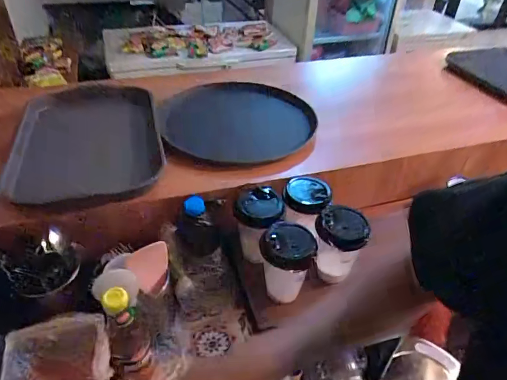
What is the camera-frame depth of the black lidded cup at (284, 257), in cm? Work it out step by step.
Opposite edges: (286, 221), (286, 303)
Real size across the line of sight ≈ 13.1 cm
Size in the image = 303 - 221 = 82 px
Focal length ≈ 390 px
Depth = focal length · real size / size in the image = 390 · 13.1 / 82 = 62.3 cm
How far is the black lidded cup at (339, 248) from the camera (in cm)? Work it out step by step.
Opposite edges: (337, 204), (337, 283)
Real size across the line of sight ≈ 13.2 cm
Size in the image = 283 - 204 = 79 px
Depth = focal length · real size / size in the image = 390 · 13.2 / 79 = 65.2 cm
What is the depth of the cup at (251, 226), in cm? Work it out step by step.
Opposite edges: (259, 185), (259, 262)
Real size across the line of sight ≈ 13.5 cm
Size in the image = 262 - 185 = 77 px
Depth = focal length · real size / size in the image = 390 · 13.5 / 77 = 68.4 cm
